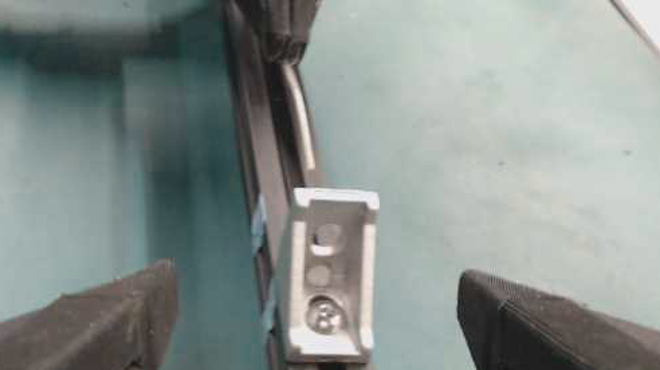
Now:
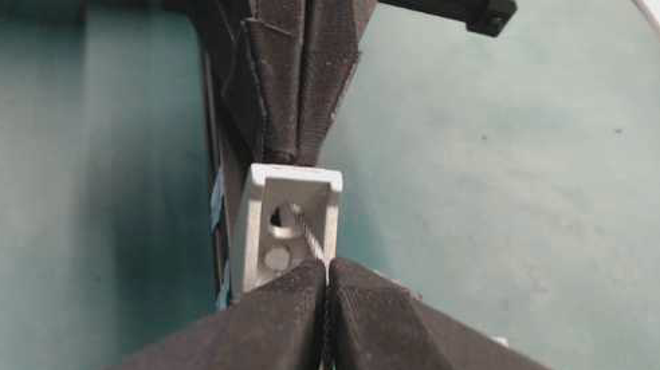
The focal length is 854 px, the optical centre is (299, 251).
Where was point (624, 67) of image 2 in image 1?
[630, 93]
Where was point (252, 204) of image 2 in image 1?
[297, 225]
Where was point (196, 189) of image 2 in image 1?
[234, 220]
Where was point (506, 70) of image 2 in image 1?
[518, 100]
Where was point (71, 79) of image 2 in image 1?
[112, 123]
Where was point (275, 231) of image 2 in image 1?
[316, 249]
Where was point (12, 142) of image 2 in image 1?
[62, 183]
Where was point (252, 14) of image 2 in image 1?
moved
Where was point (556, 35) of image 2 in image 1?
[563, 65]
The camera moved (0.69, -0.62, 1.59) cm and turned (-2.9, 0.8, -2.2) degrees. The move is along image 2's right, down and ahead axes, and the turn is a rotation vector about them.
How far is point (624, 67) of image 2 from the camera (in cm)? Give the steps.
In image 1: (630, 93)
Lens distortion: small
With the camera's turn undone = (630, 93) rotated by (2.9, -0.8, 2.2) degrees = (626, 62)
Shift in y = 62 - 67 = -5 px, too small to triangulate
Depth ≈ 35.9 cm
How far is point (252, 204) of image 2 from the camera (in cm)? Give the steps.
In image 1: (297, 225)
Lens distortion: small
With the camera's turn undone = (297, 225) rotated by (2.9, -0.8, 2.2) degrees = (287, 181)
Shift in x = 287 - 252 = 35 px
Pixels from centre = 287 - 299 = -12 px
Depth = (focal length * move right - pixels from centre * move ahead) / shift = (854 * 0.69 - (-12) * 1.59) / 35 = (589.26 - (-19.08)) / 35 = 608.34 / 35 = 17.4 cm
